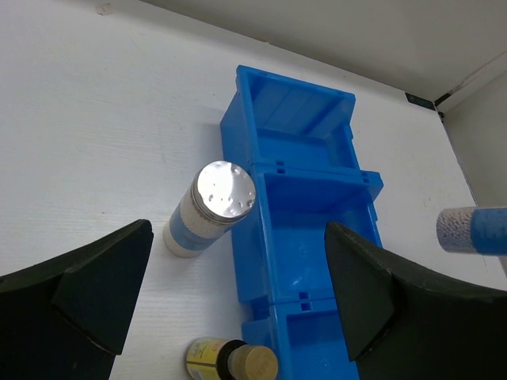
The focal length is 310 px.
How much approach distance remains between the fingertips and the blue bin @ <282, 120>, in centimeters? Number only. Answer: 34.4
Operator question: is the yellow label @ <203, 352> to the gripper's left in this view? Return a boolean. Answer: True
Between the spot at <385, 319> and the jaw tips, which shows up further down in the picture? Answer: The spot at <385, 319>
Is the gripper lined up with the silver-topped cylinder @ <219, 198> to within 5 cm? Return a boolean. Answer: False
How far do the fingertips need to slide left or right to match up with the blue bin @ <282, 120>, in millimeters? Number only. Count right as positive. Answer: +61
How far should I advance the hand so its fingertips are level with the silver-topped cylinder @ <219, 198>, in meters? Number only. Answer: 0.089
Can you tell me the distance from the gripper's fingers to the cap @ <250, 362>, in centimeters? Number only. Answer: 13.2
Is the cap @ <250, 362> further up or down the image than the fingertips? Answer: Down
